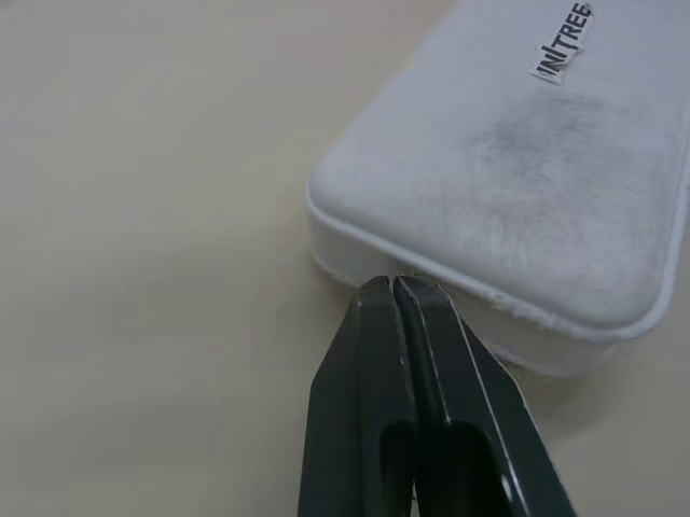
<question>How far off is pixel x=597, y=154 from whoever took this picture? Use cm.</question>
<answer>Around 10.5 cm.</answer>
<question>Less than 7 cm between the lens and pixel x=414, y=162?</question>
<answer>No.</answer>
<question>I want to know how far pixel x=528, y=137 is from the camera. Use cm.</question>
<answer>It's roughly 10.8 cm from the lens.</answer>
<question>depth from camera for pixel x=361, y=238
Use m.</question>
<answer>About 0.098 m from the camera.</answer>
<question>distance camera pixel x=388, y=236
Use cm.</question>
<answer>Close to 9.4 cm.</answer>
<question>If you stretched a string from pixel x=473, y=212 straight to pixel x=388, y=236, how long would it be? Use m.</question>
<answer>Around 0.019 m.</answer>
